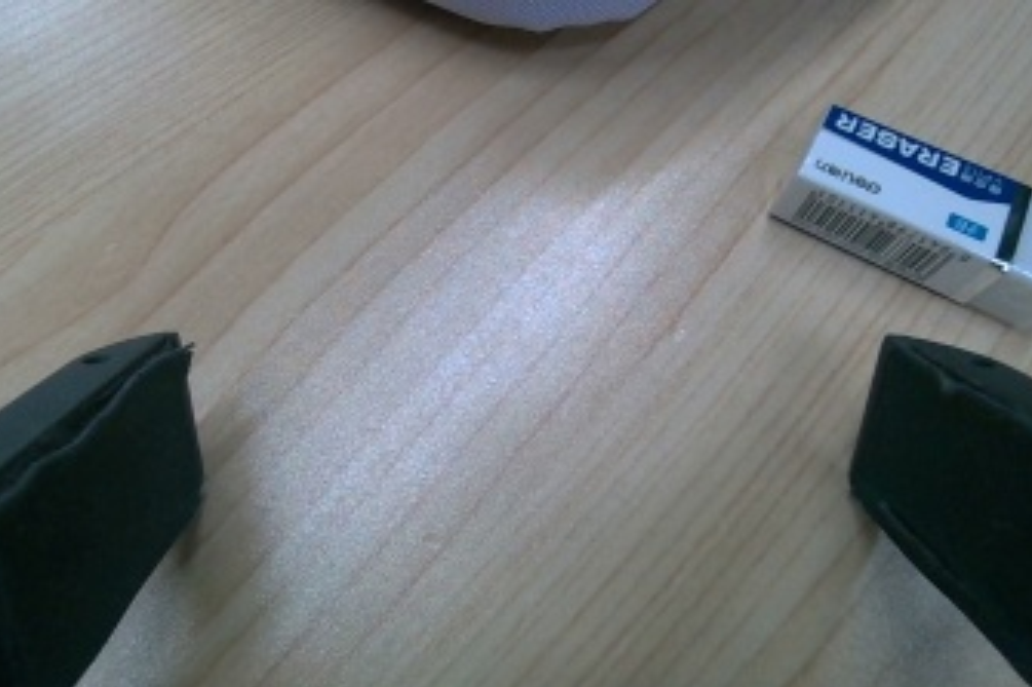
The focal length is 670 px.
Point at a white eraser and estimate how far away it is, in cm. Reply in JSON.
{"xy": [894, 198], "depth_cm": 10.2}
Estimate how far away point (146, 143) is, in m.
0.12
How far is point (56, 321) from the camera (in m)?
0.10
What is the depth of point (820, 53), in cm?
12.9
